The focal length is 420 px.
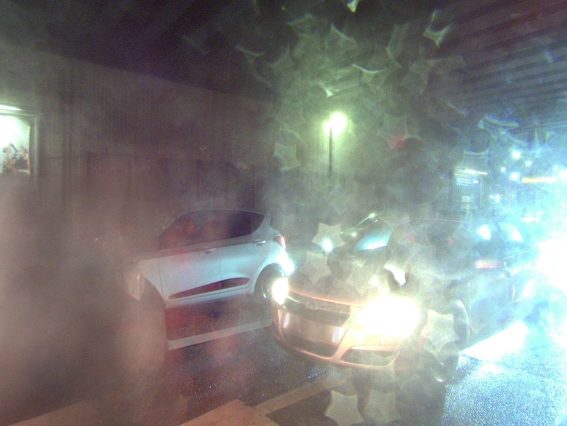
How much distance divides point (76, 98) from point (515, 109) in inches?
640

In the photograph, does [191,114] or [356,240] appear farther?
[191,114]

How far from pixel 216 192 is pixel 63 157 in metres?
4.44

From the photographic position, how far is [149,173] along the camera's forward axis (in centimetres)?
1155

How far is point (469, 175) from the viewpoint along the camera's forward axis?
2492cm

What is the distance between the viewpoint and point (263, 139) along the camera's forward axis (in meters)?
14.3

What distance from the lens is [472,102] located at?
15.9m

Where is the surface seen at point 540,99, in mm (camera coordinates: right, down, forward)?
(9465, -4030, 15533)

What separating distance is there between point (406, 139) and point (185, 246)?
17016mm

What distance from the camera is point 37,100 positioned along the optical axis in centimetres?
967

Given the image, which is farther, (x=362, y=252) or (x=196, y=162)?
(x=196, y=162)

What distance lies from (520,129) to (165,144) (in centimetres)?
1862

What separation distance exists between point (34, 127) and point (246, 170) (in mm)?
6212

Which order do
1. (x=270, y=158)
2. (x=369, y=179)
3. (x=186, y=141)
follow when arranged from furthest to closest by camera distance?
(x=369, y=179) > (x=270, y=158) > (x=186, y=141)

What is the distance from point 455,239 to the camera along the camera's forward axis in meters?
4.66

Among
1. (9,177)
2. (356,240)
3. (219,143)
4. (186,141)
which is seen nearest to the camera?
(356,240)

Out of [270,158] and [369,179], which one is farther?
[369,179]

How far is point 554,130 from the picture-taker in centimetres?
2158

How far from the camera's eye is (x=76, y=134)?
33.8 feet

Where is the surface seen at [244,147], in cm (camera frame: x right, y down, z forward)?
(-129, -207, 1373)

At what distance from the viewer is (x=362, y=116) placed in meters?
19.0

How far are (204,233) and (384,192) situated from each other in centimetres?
1454

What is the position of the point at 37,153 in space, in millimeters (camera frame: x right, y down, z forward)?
(-5644, -1304, 9590)
